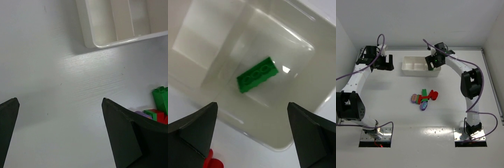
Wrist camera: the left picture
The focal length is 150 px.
With respect to the gripper, is the green lego seen at column 165, row 100 located on the left or on the right? I'm going with right.
Horizontal alignment with the tray seen at column 121, row 41 requires moving which way, left or right? My answer: right.
remaining gripper advance to the tray seen at column 121, row 41? In inches, please. About 5.0 inches along the axis.
Along the approach direction, how far is the green lego seen at column 165, row 100 past the fingertips? In inches, please. Close to 4.2 inches.
